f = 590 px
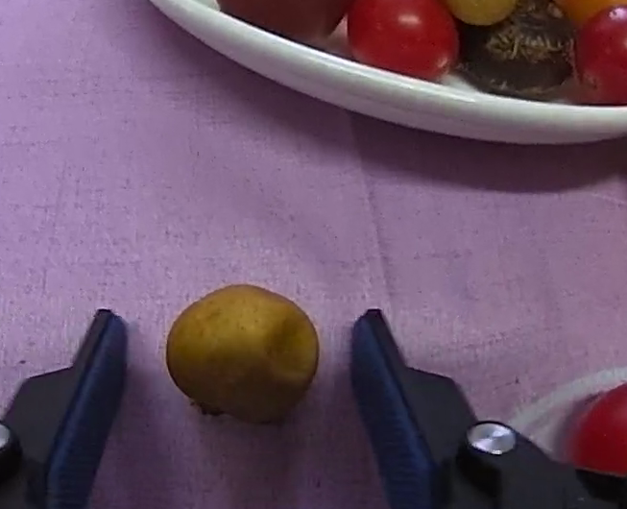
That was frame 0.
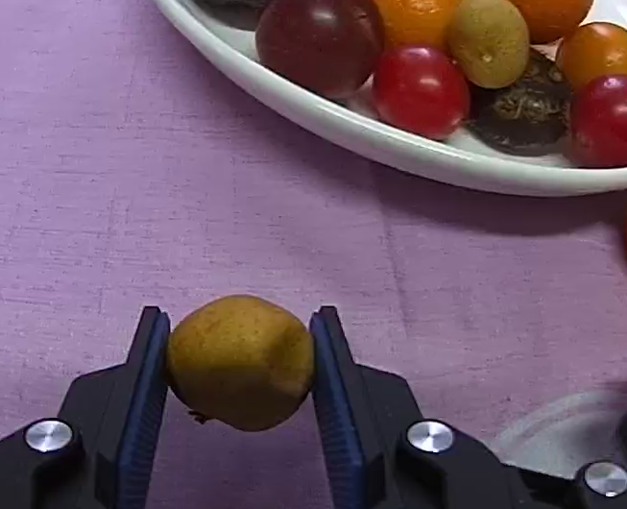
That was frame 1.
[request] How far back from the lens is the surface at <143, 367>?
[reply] 9.9 cm
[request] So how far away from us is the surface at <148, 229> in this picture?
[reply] 15.9 cm
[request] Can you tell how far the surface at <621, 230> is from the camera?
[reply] 18.9 cm
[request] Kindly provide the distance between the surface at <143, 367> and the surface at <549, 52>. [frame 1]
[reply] 17.6 cm
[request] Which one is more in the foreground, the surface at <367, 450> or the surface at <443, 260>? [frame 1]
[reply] the surface at <367, 450>
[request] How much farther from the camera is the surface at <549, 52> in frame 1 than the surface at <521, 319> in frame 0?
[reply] 5.8 cm
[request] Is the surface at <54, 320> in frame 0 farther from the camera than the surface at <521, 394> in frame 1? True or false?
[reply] false
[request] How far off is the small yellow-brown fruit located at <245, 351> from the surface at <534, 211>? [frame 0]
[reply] 9.1 cm
